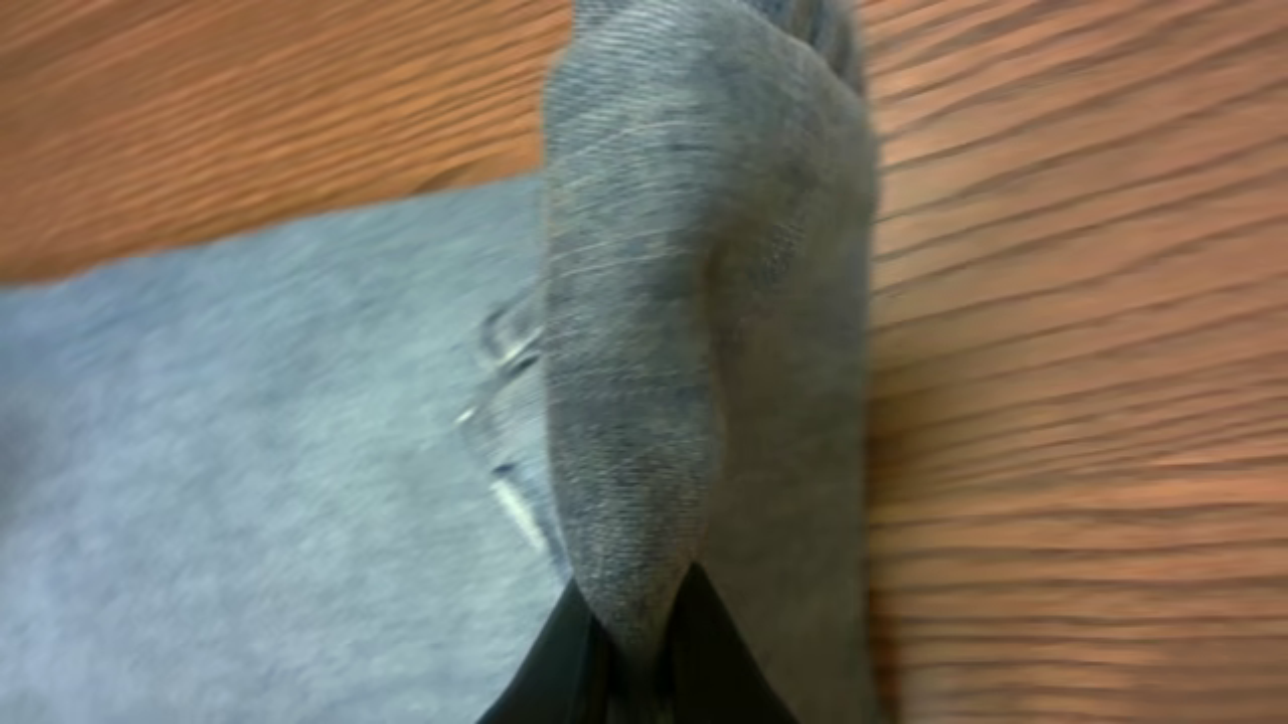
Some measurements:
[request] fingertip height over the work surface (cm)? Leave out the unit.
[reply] 9.3
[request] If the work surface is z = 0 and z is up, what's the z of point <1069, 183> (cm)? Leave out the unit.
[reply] 0.0
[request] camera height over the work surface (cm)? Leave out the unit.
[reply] 18.3
